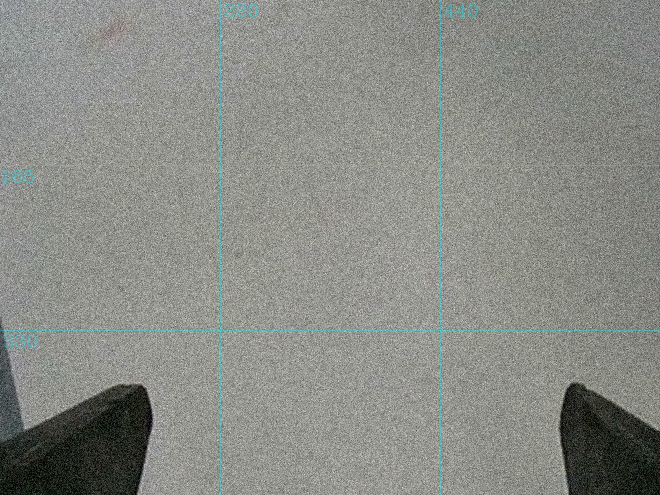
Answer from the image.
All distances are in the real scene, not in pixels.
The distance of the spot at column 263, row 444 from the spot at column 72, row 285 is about 5.5 inches.
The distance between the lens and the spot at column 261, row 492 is 13.6 inches.
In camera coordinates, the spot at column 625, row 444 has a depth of 4.3 inches.
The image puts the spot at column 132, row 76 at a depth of 18.0 inches.
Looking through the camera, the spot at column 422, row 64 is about 15.9 inches away.
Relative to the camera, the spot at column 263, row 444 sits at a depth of 13.9 inches.
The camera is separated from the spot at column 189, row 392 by 14.7 inches.
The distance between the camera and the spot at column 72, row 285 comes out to 16.4 inches.
